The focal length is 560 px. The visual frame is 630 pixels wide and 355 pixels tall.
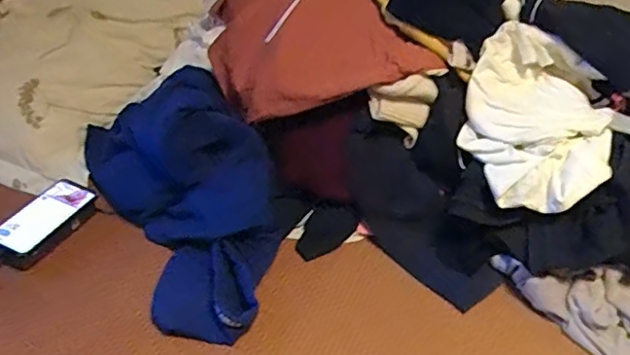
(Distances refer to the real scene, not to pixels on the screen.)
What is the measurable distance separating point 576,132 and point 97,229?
779mm

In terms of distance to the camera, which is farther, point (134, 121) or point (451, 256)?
point (134, 121)

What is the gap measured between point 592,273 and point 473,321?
200 mm

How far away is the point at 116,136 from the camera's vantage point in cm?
101.6

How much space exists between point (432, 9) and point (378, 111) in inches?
8.06

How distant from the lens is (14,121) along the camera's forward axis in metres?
1.02

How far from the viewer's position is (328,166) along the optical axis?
959mm

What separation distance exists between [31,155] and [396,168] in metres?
0.71

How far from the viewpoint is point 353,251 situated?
0.94 m

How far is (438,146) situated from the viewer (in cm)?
91.1

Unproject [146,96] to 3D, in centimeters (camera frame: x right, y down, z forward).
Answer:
(-34.9, -16.7, 115.9)

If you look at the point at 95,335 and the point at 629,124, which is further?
the point at 629,124

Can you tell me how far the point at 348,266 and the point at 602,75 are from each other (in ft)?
1.79

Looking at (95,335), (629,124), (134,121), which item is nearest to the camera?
(95,335)

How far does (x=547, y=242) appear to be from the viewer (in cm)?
84.2

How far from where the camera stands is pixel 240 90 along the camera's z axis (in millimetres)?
1008

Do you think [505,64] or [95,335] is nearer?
[95,335]

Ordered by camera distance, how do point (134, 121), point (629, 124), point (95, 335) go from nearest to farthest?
1. point (95, 335)
2. point (629, 124)
3. point (134, 121)

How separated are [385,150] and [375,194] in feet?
0.25

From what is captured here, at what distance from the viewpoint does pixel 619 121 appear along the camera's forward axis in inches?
34.89

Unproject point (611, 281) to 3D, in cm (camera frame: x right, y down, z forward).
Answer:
(45.4, 16.0, 85.2)

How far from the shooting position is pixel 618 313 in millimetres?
832

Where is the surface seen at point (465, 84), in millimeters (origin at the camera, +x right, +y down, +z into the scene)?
(248, -154, 918)
